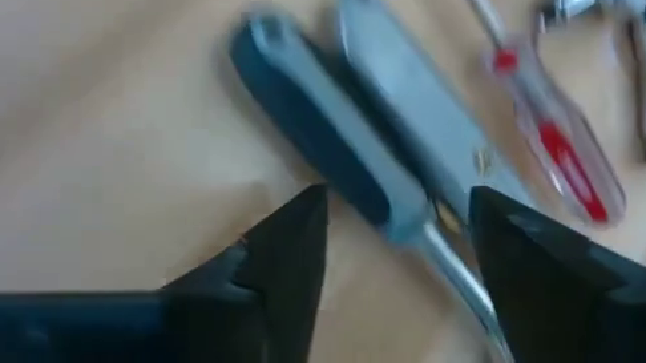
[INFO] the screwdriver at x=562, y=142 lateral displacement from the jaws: right by 7.2 cm
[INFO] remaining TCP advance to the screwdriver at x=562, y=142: 6.6 cm
